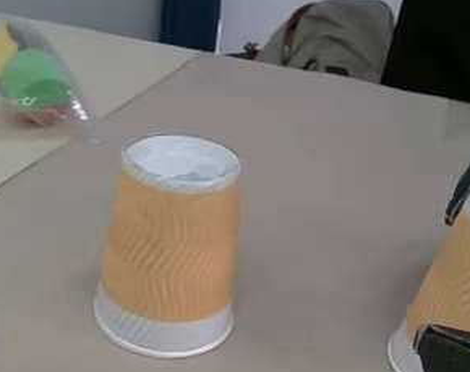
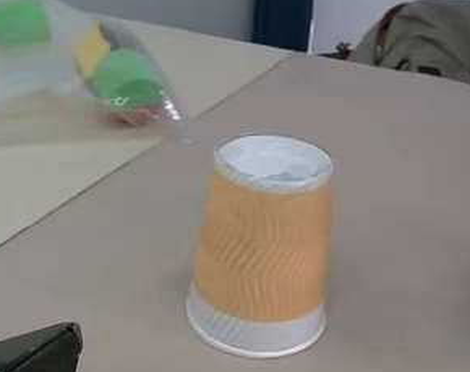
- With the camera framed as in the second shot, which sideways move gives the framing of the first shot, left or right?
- right
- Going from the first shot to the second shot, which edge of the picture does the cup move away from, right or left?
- left
